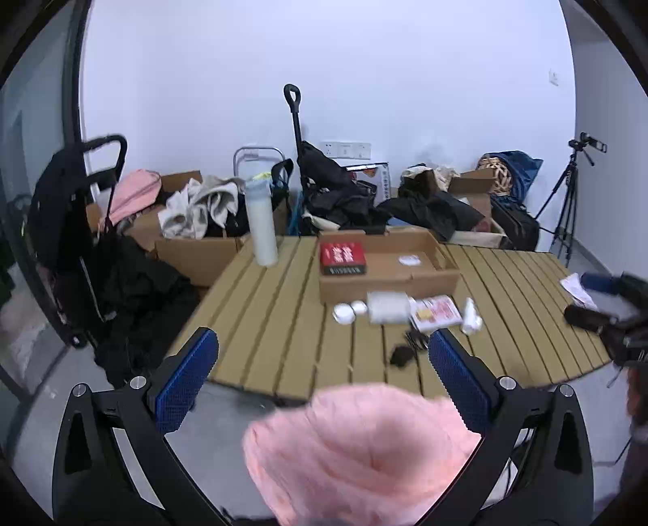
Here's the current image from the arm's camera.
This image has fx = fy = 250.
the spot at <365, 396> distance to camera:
26.9 cm
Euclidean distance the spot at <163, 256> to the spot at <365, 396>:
90.7 cm
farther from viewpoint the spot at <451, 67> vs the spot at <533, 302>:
the spot at <451, 67>
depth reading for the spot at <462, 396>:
7.0 cm
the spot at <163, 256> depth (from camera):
84.3 cm
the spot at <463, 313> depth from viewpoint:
45.9 cm
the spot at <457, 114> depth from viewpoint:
94.7 cm
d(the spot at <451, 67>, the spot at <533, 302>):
111.7 cm
